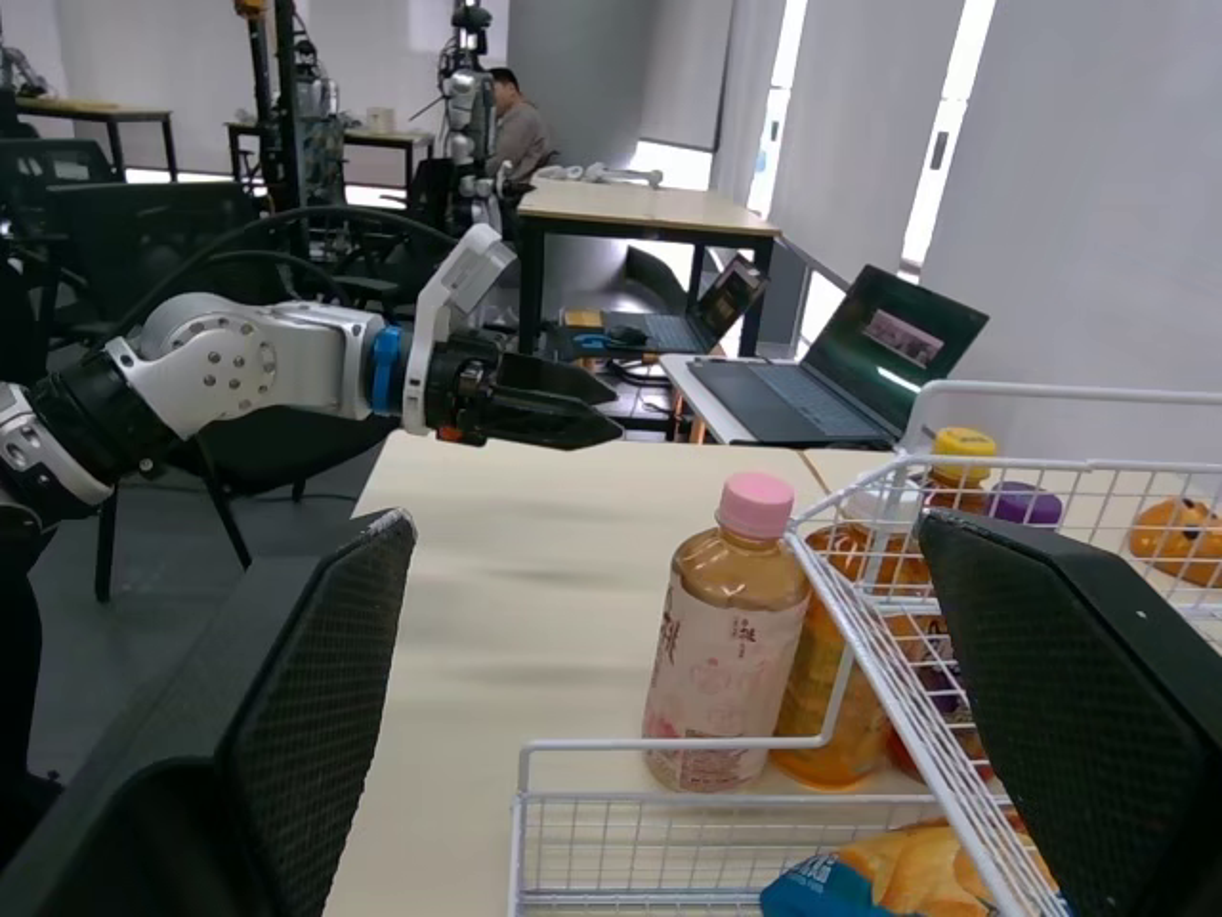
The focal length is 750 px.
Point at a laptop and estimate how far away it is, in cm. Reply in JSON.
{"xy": [898, 335], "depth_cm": 121.0}
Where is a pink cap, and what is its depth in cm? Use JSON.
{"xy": [757, 501], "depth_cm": 31.6}
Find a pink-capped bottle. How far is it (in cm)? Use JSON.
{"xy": [739, 591], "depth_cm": 31.4}
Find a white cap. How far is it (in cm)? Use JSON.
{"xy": [884, 507], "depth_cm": 25.0}
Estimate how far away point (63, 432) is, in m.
0.350
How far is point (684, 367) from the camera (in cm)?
136.4
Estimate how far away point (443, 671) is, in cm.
41.4
